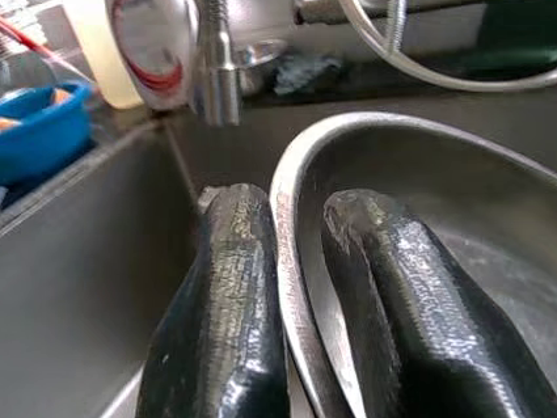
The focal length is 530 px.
depth check: the point at (118, 207) beyond the point at (159, 371)?
yes
What distance separates the point at (312, 346) from the point at (452, 209)? Tell me briefly.
Best guess: 0.139 m.
how far away is the point at (452, 209) from the camera in this shot
Tell me briefly.
0.202 m, roughly.
the point at (312, 346) further than 0.052 m from cam
yes
Report the depth value at the point at (385, 212). Tell me briefly.
0.083 m from the camera.
